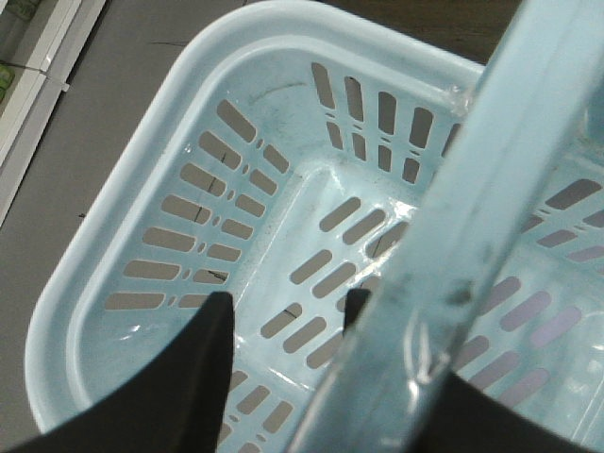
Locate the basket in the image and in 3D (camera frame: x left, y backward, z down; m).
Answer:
[124, 189], at (0.071, -0.199, -0.008)

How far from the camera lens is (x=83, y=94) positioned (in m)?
2.273

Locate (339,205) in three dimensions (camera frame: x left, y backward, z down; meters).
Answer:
(-0.031, -0.306, -0.001)

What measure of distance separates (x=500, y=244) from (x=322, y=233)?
0.232 m

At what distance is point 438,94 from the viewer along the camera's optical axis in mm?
177

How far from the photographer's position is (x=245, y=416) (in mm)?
301

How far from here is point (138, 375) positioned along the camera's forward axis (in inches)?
3.28

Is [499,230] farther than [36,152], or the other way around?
[36,152]

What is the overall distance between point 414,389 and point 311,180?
0.243m

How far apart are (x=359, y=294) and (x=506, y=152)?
0.052 metres

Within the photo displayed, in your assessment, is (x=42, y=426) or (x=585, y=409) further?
(x=585, y=409)

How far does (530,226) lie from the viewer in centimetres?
25.9

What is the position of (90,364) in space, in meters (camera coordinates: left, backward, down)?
(0.086, -0.200, 0.067)

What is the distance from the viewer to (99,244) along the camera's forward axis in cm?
19.8

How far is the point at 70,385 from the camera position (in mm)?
189

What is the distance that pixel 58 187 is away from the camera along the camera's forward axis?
7.024 feet

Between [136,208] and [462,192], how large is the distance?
0.161 meters
